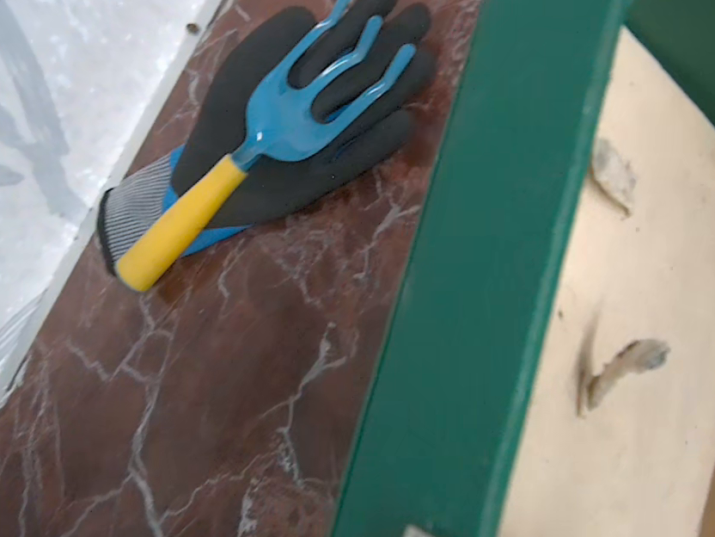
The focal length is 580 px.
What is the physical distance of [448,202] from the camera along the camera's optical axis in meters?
0.091

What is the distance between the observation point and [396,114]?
32.6 centimetres

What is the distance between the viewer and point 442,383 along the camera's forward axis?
80mm

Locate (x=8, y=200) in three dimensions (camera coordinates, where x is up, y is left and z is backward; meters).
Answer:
(0.046, 0.252, -0.415)

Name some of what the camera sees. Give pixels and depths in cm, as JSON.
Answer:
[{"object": "glove", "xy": [234, 98], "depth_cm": 36.7}]

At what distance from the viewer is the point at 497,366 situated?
0.075 meters

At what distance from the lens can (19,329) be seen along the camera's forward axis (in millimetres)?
444

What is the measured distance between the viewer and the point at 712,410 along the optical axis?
5.90 inches

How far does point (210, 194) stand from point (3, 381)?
219mm

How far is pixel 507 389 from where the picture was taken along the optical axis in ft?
0.237

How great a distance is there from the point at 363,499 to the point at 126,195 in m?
0.363

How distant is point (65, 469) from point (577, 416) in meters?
0.359

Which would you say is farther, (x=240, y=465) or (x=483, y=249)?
(x=240, y=465)

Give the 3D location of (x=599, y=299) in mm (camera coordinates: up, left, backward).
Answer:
(-6, -49, -117)

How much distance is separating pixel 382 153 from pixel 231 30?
18.0cm

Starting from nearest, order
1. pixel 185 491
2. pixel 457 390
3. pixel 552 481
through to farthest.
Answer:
pixel 457 390 → pixel 552 481 → pixel 185 491

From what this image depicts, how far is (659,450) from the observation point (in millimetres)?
134
